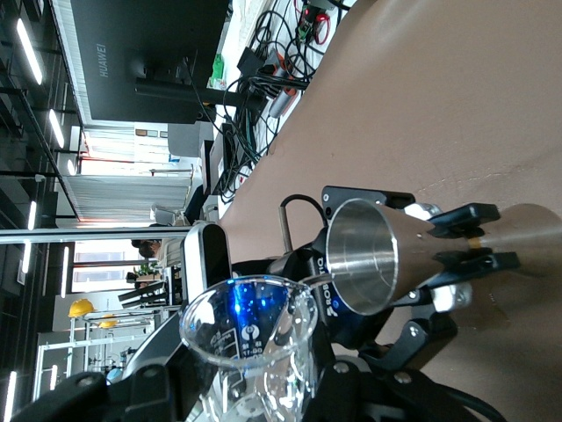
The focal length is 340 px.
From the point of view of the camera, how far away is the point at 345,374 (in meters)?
0.111

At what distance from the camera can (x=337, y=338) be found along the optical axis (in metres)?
0.233

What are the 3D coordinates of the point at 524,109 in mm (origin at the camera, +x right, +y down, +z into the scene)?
(211, -90, 294)

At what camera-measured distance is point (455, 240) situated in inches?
6.40

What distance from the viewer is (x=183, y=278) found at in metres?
0.265

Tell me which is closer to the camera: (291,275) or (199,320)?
(199,320)

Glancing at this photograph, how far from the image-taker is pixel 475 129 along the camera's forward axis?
1.111ft

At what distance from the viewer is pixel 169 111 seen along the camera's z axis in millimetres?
1069

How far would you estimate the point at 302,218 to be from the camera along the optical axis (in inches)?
27.54

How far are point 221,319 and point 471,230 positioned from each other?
0.130 meters

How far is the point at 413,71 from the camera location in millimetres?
414

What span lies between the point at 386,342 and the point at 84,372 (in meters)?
0.416

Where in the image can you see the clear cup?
(250, 338)

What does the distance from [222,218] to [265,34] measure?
2.314 ft

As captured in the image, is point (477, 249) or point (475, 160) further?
point (475, 160)

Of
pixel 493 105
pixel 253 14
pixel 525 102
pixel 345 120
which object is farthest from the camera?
pixel 253 14

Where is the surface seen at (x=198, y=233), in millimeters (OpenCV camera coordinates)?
(-63, 16, 253)

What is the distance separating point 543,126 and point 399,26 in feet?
0.781
